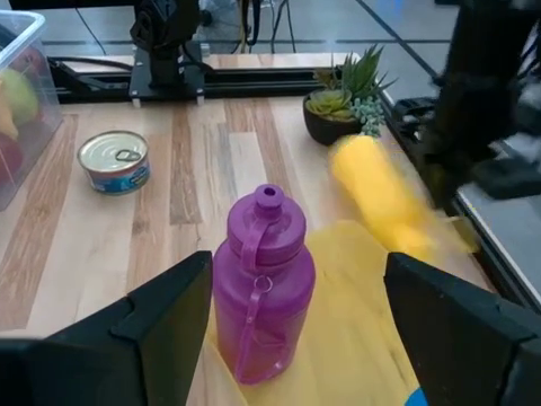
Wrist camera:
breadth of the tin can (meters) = 0.08
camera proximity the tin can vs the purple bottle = purple bottle
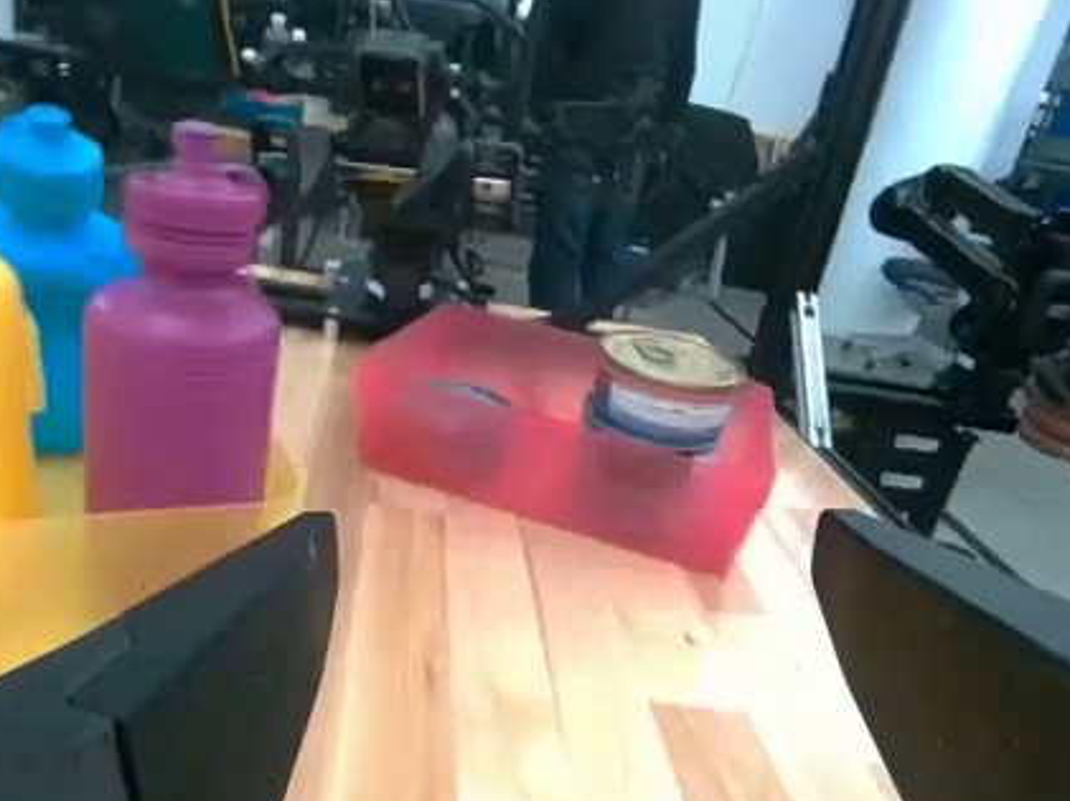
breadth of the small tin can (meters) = 0.08
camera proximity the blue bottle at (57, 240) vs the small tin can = blue bottle
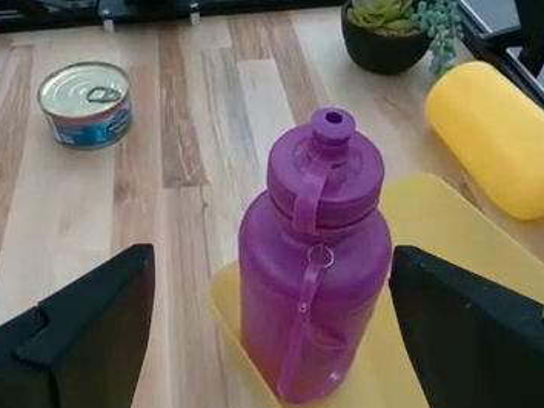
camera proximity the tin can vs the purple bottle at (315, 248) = purple bottle
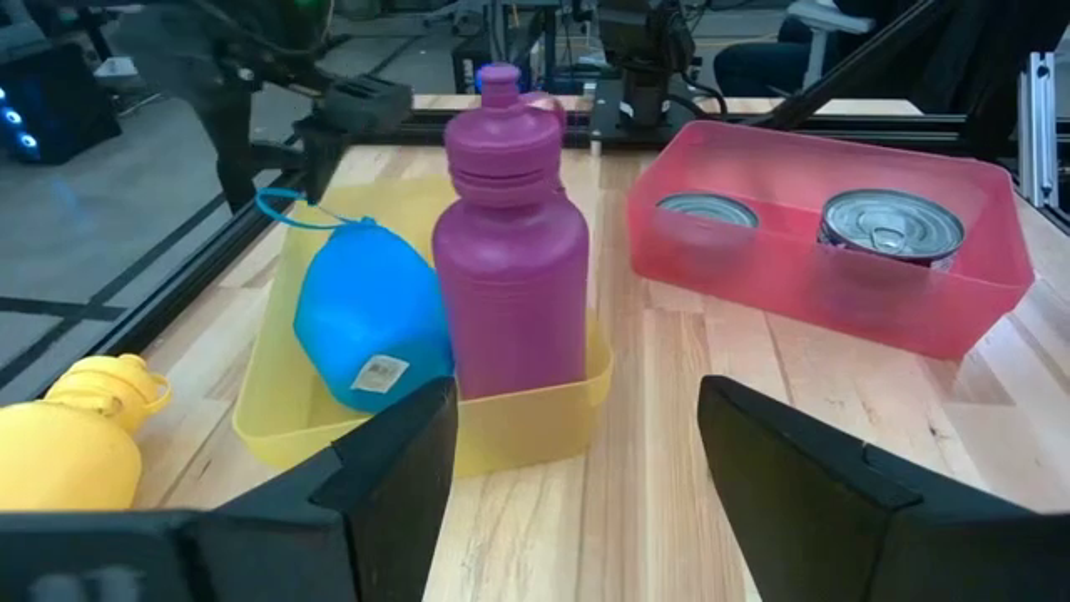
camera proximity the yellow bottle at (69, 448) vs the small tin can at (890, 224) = yellow bottle
